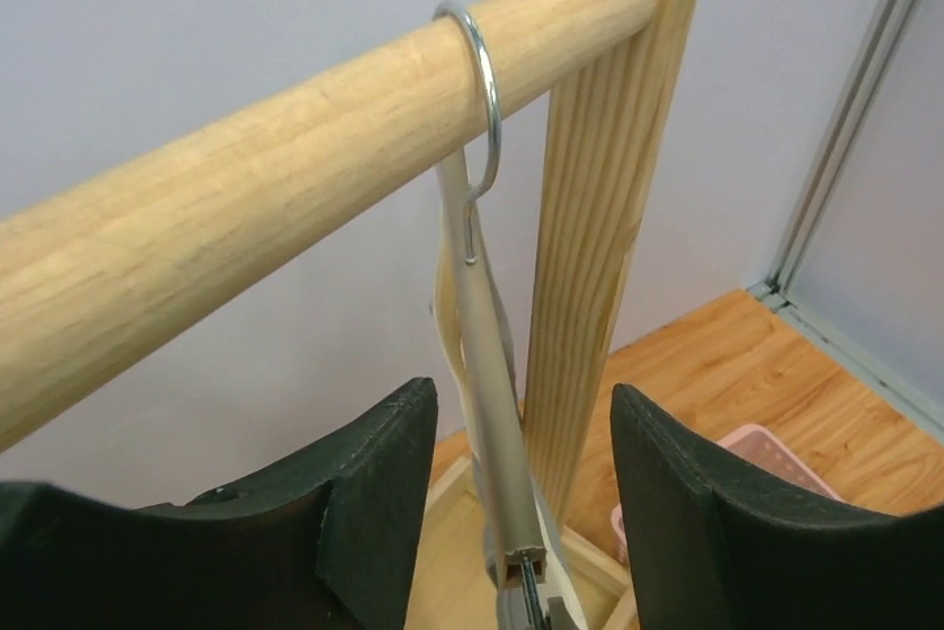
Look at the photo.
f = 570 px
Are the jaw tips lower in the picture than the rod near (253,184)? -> yes
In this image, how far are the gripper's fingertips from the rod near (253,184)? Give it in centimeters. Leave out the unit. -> 8.1
